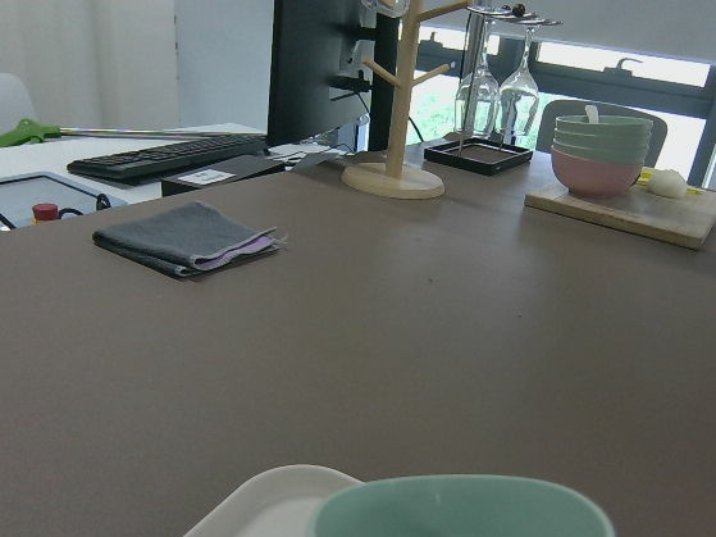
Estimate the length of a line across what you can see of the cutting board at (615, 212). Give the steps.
Actual size ≈ 25.9 cm
Edge pixels: (527, 205), (715, 221)
Size in pixels = sqrt((715 - 527)^2 + (221 - 205)^2) = 189 px
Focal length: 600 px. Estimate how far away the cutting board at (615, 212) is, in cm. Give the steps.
Depth = focal length * actual size / size in pixels = 600 * 25.9 / 189 = 82.2 cm
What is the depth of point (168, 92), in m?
2.12
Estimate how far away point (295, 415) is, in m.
0.35
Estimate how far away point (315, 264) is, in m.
0.56
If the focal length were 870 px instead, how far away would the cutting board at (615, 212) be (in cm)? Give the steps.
Depth = focal length * actual size / size in pixels = 870 * 25.9 / 189 = 119.2 cm
